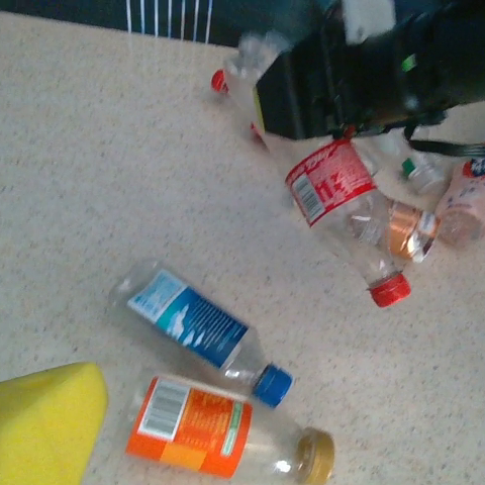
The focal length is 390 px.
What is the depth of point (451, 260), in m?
0.494
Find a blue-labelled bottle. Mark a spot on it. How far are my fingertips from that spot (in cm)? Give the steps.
Where the fingertips would meet: pixel (295, 386), depth ≈ 9.3 cm
Blue-labelled bottle: pixel (152, 293), depth ≈ 31.5 cm
Forward = object depth - fingertip depth = 31.5 - 9.3 = 22.2 cm
Right of the fingertips ≈ -11.2 cm
Down from the fingertips ≈ 0.7 cm
Distance = √(forward² + right² + down²) = √(22.2² + (-11.2)² + 0.7²) = 24.9 cm
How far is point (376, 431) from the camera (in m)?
0.355
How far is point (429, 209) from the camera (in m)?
0.531
